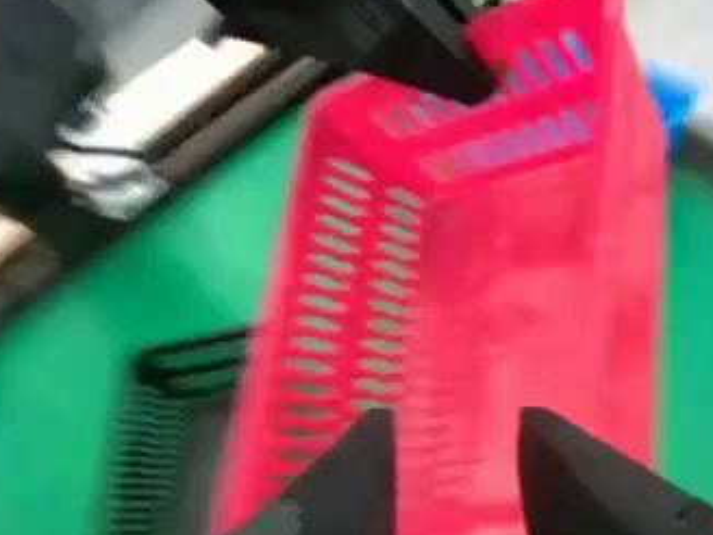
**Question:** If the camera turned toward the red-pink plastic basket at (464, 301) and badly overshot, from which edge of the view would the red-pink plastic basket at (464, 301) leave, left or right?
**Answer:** left

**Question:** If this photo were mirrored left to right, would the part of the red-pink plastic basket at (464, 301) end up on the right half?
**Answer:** no

